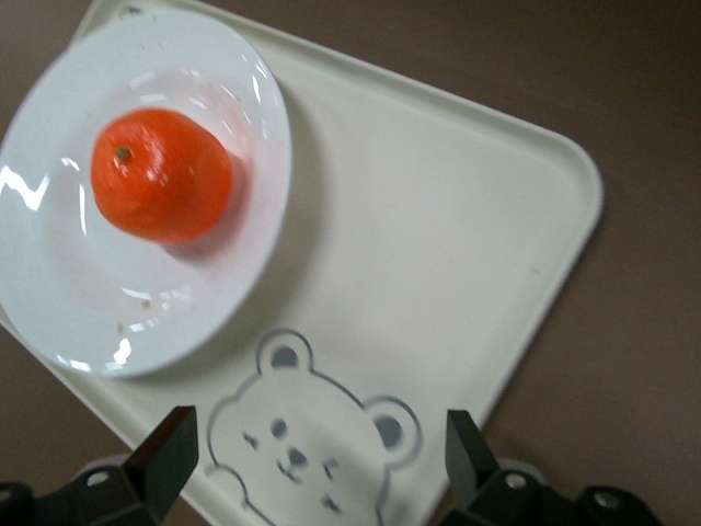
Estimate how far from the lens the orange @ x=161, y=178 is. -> About 21.9cm
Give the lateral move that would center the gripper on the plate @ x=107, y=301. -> Left 15.4cm
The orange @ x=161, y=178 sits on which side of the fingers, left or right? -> Left
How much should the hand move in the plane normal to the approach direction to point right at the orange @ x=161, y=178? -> Left 8.8cm, up 9.8cm
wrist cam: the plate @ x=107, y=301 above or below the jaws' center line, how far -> Up 2.0cm
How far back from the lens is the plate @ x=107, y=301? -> About 28.5cm
